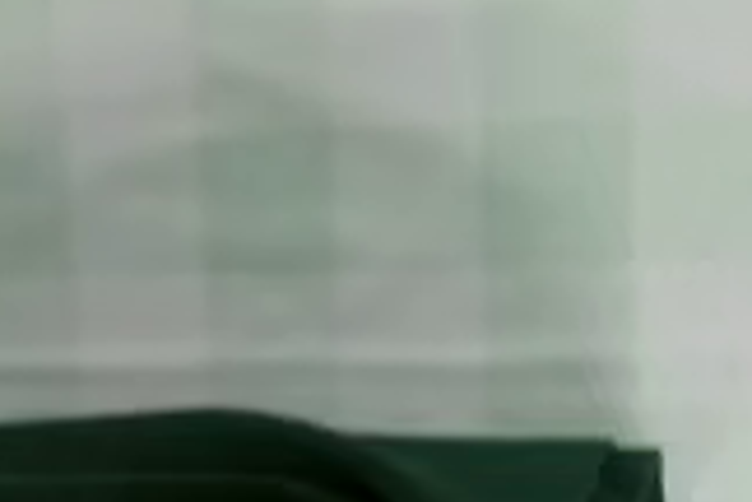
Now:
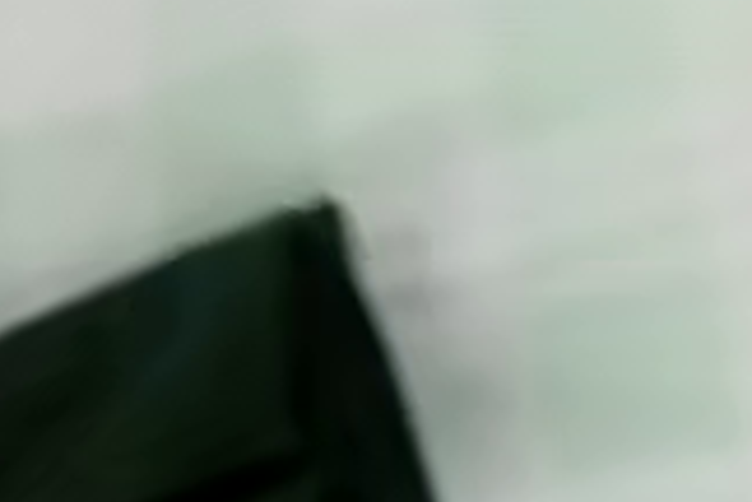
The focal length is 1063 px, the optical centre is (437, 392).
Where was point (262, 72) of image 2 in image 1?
[589, 144]
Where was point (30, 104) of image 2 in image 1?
[365, 111]
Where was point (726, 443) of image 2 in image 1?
out of view
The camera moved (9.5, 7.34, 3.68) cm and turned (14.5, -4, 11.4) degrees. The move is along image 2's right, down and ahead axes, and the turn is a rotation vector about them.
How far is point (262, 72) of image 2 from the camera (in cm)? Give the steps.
Same point in image 1: (589, 144)
Lens distortion: small
Corrected for the turn = (589, 144) rotated by (-14.5, 4, -11.4) degrees = (635, 383)
Disparity in x = 635 - 262 = 373 px
Pixels from centre = 635 - 437 = 198 px
Depth = (focal length × move right - pixels from centre × move ahead) / disparity = (1063 × 9.5 - 198 × 3.68) / 373 = (10098.5 - 728.64) / 373 = 9369.86 / 373 = 25.1 cm
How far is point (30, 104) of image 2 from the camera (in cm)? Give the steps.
Same point in image 1: (365, 111)
Lens distortion: small
Corrected for the turn = (365, 111) rotated by (-14.5, 4, -11.4) degrees = (414, 397)
Disparity in x = 414 - 30 = 384 px
Pixels from centre = 414 - 437 = -23 px
Depth = (focal length × move right - pixels from centre × move ahead) / disparity = (1063 × 9.5 - (-23) × 3.68) / 384 = (10098.5 - (-84.64)) / 384 = 10183.14 / 384 = 26.5 cm
